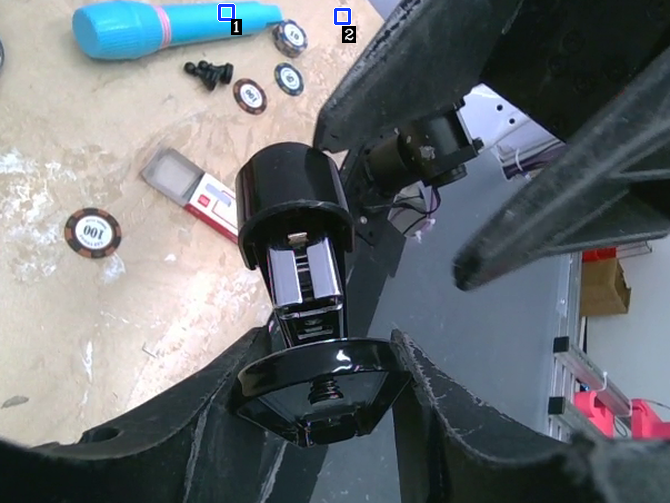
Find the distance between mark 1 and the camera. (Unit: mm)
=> 480
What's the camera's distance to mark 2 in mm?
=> 667
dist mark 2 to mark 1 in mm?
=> 239
